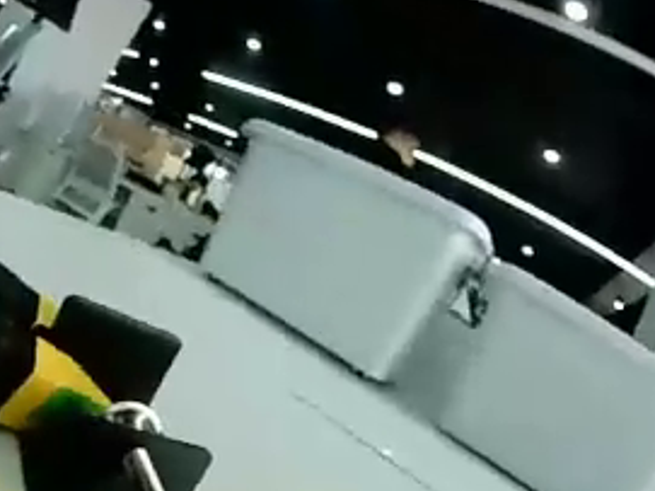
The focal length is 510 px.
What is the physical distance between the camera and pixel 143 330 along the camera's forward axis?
0.557 feet

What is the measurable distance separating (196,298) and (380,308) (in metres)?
0.262

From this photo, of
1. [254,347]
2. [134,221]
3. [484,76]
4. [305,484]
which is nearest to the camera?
[305,484]

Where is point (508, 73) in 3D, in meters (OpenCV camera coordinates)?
(1.419, -1.277, 3.543)

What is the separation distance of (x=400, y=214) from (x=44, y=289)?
51.2 cm

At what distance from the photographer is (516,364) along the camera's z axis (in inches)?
25.65

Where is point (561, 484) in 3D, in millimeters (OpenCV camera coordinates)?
(345, 309, 600)

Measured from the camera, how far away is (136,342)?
6.62 inches

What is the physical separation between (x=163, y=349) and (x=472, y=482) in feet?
1.421

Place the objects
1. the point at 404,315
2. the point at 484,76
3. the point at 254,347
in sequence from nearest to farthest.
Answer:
1. the point at 254,347
2. the point at 404,315
3. the point at 484,76

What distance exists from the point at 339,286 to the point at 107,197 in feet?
8.139

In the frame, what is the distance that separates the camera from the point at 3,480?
116 mm

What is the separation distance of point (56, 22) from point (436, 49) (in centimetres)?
291.3

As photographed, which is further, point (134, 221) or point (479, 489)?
point (134, 221)

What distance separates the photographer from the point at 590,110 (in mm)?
3353

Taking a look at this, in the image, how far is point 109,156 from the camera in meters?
2.893

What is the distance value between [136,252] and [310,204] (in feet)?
0.884

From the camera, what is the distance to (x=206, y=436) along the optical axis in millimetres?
242

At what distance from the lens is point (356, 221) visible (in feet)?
2.451

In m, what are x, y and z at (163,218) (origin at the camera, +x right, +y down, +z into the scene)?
(-0.980, -0.168, 2.959)

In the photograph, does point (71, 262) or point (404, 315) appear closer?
point (71, 262)

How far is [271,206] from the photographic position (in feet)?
2.640
